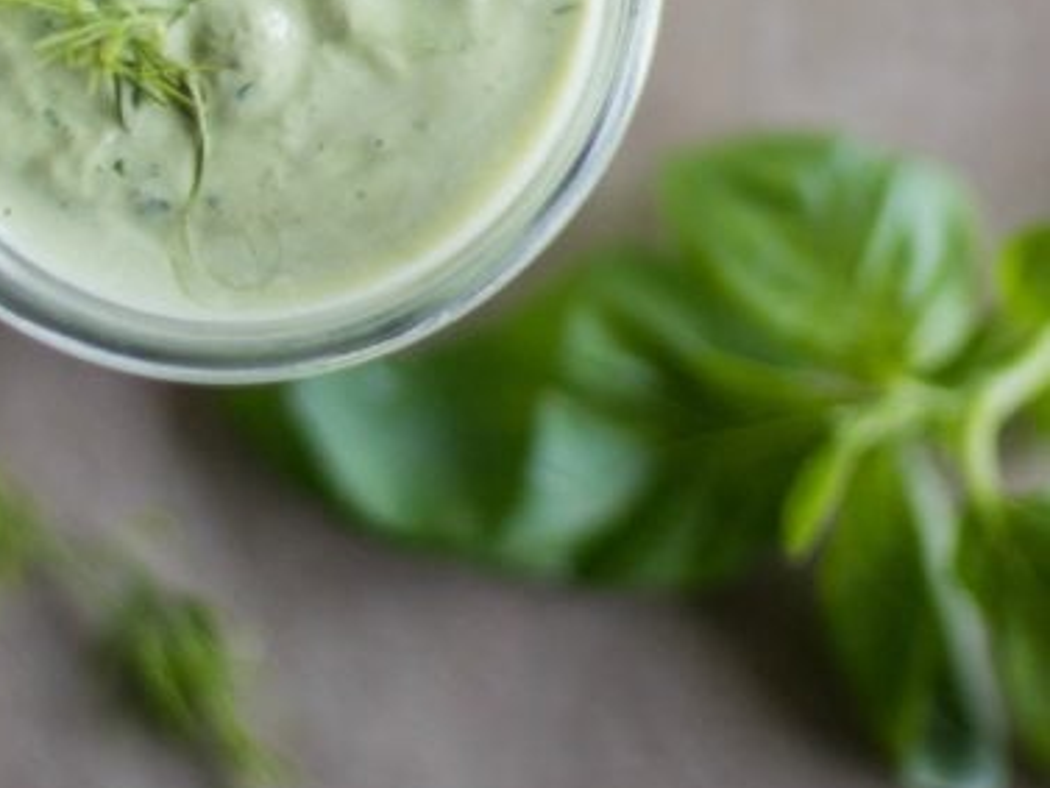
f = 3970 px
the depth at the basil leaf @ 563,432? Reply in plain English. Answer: About 39.2 cm.
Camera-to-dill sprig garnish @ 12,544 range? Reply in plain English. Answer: It's about 40.0 cm away.
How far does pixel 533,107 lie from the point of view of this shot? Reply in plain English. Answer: Roughly 35.8 cm.
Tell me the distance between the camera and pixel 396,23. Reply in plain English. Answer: I'd say 35.1 cm.
